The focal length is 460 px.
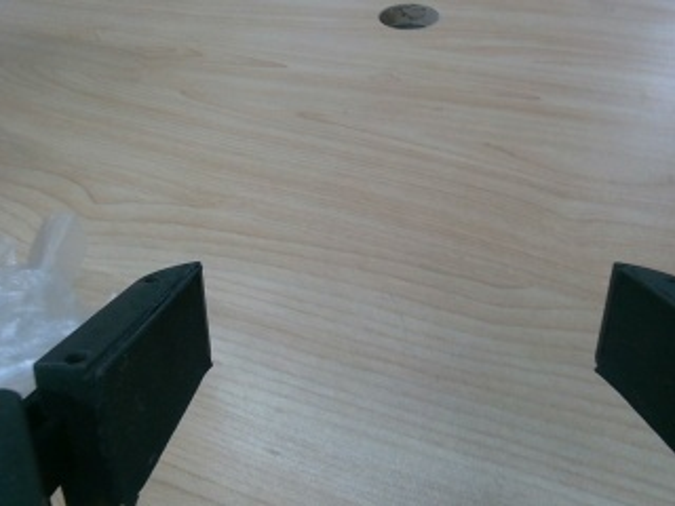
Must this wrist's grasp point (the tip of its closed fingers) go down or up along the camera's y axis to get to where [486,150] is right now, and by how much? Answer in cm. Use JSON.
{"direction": "up", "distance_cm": 6.6}

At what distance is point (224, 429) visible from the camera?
172mm

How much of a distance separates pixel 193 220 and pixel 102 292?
0.056 metres

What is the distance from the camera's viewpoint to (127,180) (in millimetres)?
271

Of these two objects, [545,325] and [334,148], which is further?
[334,148]

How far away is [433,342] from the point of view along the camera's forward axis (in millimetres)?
187

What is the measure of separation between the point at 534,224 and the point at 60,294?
0.226 meters

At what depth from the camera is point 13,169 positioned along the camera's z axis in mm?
287

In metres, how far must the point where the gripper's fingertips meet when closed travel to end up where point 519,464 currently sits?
0.093

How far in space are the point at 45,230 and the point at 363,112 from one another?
19.4cm

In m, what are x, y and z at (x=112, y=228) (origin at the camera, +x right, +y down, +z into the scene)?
(-0.117, -0.013, 0.246)

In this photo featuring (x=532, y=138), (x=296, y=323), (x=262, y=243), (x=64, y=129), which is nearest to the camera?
(x=296, y=323)

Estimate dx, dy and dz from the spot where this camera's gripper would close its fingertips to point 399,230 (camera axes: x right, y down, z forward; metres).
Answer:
(0.016, -0.017, 0.117)

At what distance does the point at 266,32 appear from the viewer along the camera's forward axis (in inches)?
15.04

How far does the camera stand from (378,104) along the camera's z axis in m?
0.302

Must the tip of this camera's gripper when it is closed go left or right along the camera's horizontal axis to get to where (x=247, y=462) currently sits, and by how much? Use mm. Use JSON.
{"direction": "left", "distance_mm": 46}

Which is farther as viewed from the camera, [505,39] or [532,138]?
[505,39]

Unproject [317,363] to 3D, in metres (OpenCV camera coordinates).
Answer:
(-0.008, 0.045, 0.186)

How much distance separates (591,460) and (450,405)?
0.051m

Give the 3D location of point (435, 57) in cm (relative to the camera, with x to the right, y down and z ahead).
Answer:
(7.3, -14.5, 33.6)

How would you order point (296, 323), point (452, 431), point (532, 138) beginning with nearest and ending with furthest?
point (452, 431) < point (296, 323) < point (532, 138)

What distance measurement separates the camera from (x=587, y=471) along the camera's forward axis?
151 millimetres

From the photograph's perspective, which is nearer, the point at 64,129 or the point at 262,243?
the point at 262,243

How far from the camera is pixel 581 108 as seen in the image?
283 mm

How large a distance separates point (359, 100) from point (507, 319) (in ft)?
0.605

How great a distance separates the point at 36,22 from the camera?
0.428 m

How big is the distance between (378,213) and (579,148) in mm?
128
